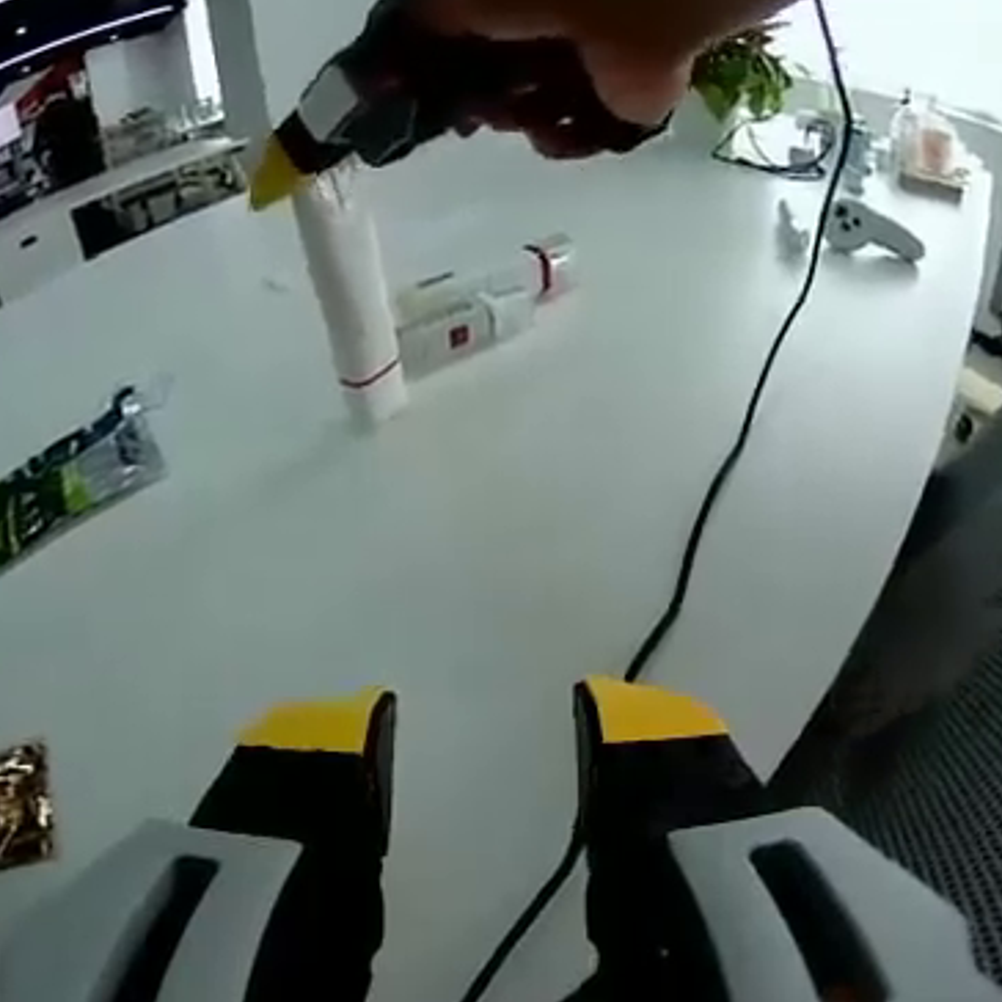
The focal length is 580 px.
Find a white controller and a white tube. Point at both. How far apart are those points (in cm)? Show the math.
White controller: pixel (854, 224), depth ≈ 52.4 cm
White tube: pixel (334, 224), depth ≈ 29.2 cm
Offset across the image ≈ 51.4 cm
Depth offset = 52.4 - 29.2 = 23.2 cm
Total distance = √(offset across the image² + depth offset²) = √(51.4² + 23.2²) = 56.4 cm
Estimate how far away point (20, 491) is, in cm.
34.5
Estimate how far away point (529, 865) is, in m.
0.156
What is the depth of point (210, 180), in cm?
352.8
